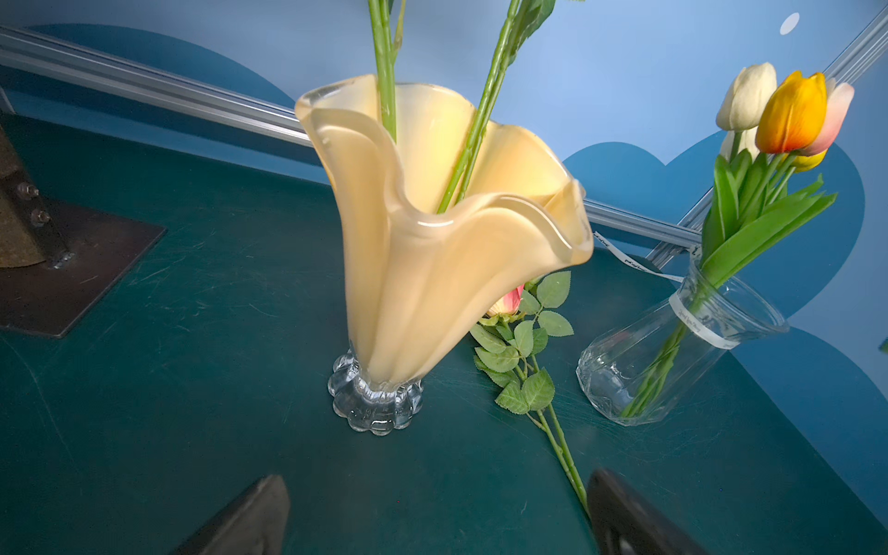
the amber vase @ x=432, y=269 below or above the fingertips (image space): above
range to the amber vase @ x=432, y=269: 13.6 cm
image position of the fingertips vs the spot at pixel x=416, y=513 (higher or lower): higher
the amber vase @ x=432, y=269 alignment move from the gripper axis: 0.3 cm to the left, 3.6 cm up
